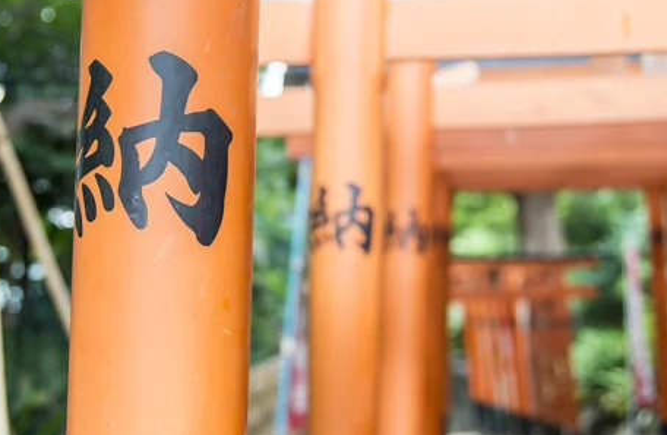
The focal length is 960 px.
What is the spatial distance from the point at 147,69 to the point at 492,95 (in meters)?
3.40

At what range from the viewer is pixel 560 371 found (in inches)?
470

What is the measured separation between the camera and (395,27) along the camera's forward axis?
3.10 meters

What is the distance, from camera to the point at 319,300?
303 centimetres

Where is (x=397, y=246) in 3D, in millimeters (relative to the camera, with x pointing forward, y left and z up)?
(4148, -275, -126)

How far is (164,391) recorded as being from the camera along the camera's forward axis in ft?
4.71

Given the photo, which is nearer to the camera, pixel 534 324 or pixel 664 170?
pixel 664 170

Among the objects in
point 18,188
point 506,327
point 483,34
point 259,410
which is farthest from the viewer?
point 506,327

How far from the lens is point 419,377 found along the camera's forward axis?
167 inches

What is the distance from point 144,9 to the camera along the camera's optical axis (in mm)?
1451

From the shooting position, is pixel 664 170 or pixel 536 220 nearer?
pixel 664 170

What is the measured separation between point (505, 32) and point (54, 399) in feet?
15.1

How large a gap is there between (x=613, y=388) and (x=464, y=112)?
956 centimetres

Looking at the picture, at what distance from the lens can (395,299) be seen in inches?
162

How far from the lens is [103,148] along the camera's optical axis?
148 cm

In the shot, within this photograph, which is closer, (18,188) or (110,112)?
(110,112)

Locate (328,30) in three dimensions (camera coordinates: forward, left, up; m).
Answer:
(3.02, 0.02, 0.59)

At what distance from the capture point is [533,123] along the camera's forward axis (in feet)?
14.8

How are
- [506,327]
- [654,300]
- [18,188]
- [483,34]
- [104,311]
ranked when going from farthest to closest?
1. [506,327]
2. [654,300]
3. [18,188]
4. [483,34]
5. [104,311]

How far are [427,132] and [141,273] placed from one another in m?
3.03

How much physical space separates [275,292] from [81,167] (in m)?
8.31

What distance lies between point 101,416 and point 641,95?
11.7 feet

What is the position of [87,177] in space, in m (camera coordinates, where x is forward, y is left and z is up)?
(1.51, 0.39, 0.06)
